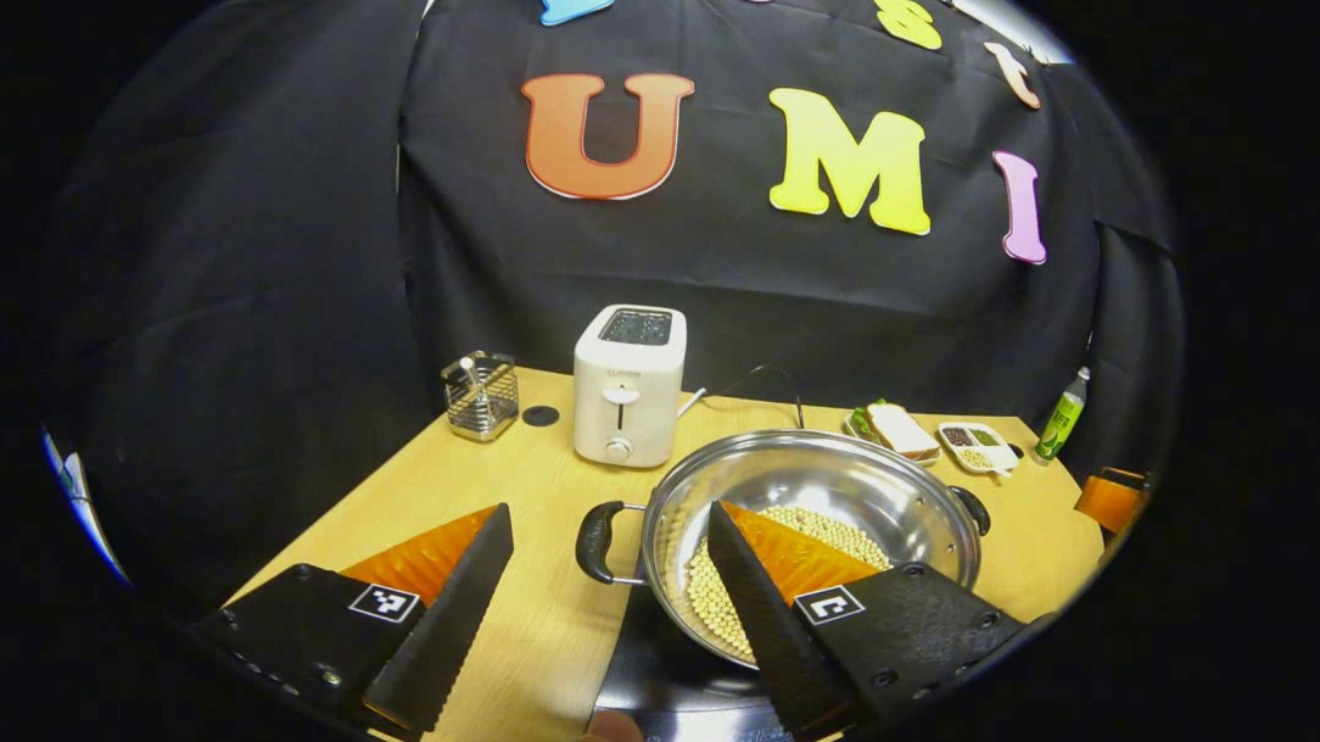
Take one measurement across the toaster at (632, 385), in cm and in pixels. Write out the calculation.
True size ≈ 11.0 cm
Edges: (574, 379), (679, 390)
Size in the image = √((679 − 574)² + (390 − 379)²) = 106 px
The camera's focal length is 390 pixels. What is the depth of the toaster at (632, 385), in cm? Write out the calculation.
Distance = focal length × true size ÷ size in the image = 390 × 11.0 ÷ 106 = 40.5 cm
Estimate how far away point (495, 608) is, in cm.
22.7
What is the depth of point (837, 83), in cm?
50.0
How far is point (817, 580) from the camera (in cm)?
8.0
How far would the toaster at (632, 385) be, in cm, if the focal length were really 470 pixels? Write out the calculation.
Distance = focal length × true size ÷ size in the image = 470 × 11.0 ÷ 106 = 48.8 cm
